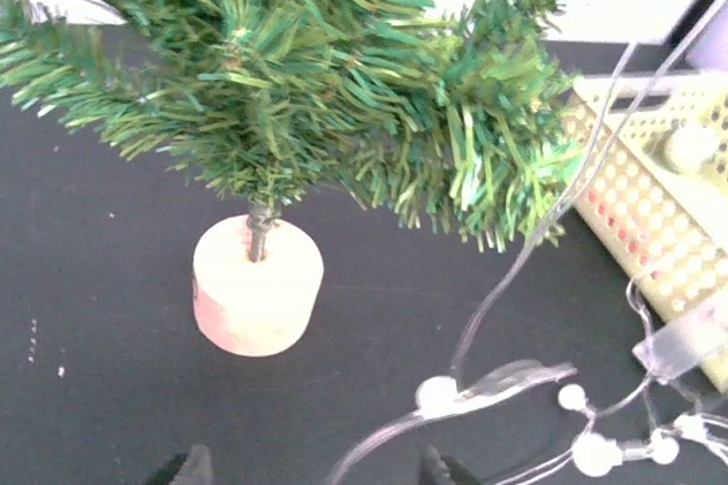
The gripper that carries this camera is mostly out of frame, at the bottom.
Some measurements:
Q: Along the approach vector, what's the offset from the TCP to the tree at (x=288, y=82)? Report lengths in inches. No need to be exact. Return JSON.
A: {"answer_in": 3}
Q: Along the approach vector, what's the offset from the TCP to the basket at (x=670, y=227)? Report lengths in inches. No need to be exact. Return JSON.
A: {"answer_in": 13}
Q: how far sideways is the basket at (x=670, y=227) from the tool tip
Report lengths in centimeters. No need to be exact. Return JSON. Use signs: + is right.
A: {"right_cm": 27}
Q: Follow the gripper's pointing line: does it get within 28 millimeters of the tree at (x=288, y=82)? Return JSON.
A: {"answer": false}
